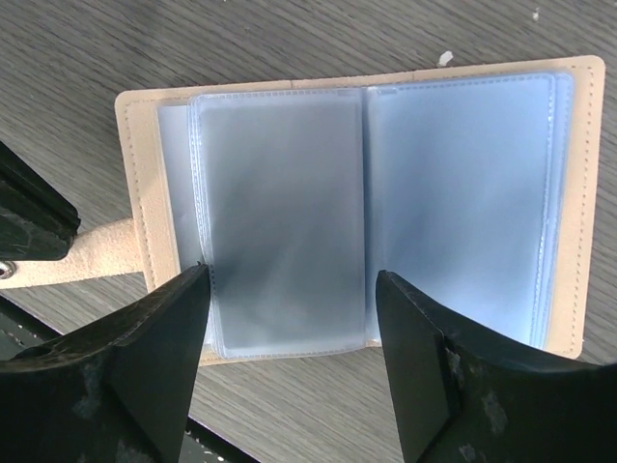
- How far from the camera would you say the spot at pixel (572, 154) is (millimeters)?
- 141 mm
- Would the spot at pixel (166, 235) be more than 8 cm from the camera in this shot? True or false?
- True
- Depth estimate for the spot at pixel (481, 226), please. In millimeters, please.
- 147 mm
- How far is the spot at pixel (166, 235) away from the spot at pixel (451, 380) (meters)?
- 0.124 m
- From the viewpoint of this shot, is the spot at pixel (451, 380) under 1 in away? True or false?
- False
